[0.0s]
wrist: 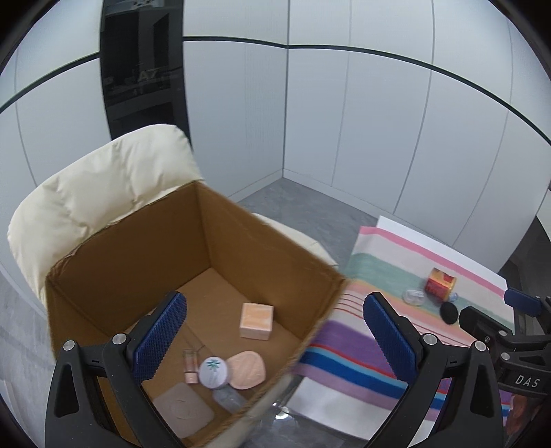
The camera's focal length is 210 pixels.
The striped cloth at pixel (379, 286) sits 38 centimetres from the camera.
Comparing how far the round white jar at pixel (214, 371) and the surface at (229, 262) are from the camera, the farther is the surface at (229, 262).
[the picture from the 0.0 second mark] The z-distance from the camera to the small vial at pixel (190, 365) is 28 centimetres.
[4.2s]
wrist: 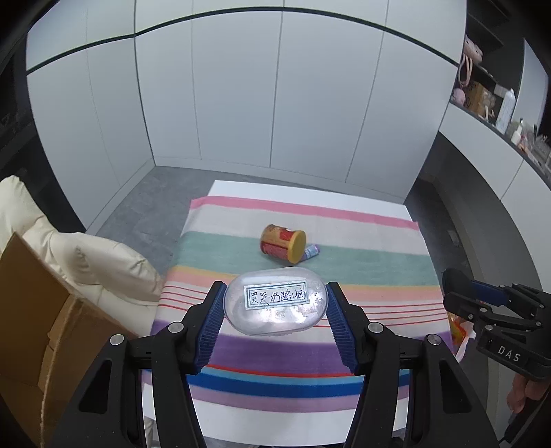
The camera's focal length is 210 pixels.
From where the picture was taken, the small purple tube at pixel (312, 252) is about 38 centimetres away.
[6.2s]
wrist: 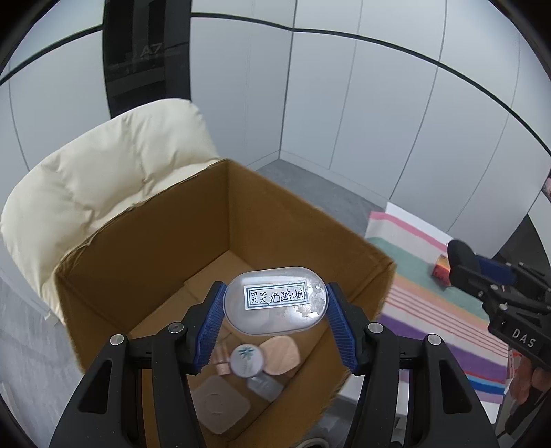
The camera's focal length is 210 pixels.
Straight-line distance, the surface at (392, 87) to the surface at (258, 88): 77 centimetres.
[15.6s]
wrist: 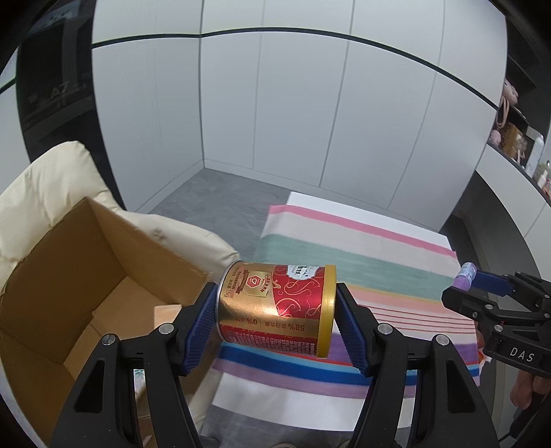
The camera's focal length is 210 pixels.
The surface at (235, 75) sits 98 centimetres from the camera.
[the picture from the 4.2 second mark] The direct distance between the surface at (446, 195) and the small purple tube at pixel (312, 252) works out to 171 centimetres.
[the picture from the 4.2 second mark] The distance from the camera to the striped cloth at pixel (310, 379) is 25 centimetres.
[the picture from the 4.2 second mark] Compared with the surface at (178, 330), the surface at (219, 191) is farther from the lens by 43 centimetres.
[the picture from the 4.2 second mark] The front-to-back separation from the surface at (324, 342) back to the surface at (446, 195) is 103 centimetres.
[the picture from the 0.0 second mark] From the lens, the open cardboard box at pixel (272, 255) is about 28 centimetres away.
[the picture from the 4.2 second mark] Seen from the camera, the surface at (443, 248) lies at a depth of 103 centimetres.
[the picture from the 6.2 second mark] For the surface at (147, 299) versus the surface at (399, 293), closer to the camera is the surface at (147, 299).
